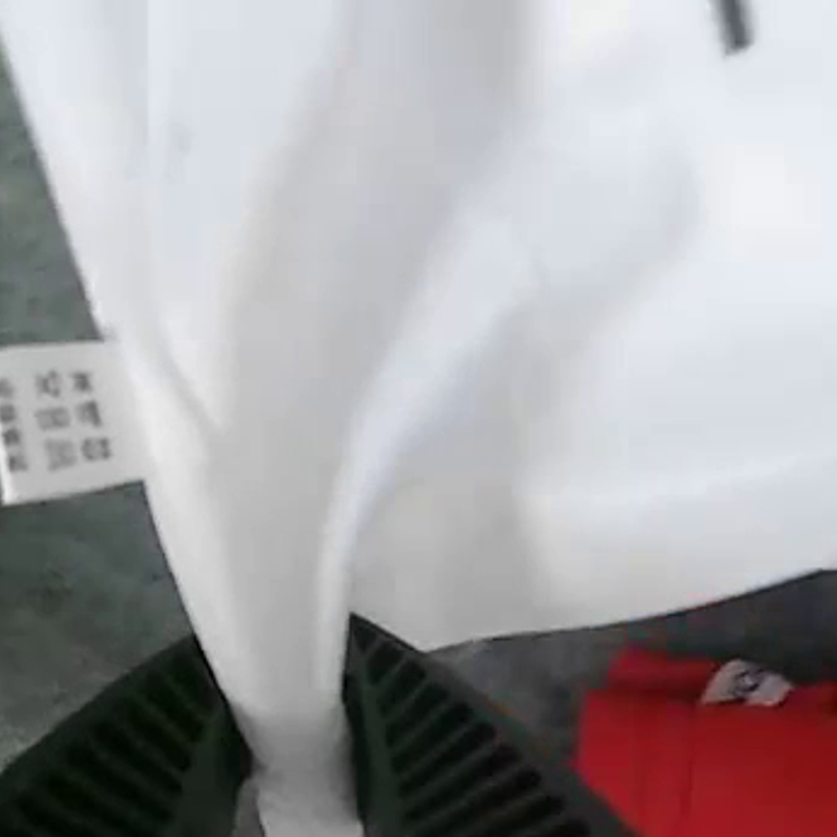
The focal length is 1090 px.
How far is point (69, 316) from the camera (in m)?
0.175
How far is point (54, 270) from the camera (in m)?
0.171
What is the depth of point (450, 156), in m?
0.137
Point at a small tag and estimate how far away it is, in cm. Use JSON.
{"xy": [748, 685], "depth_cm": 16.9}
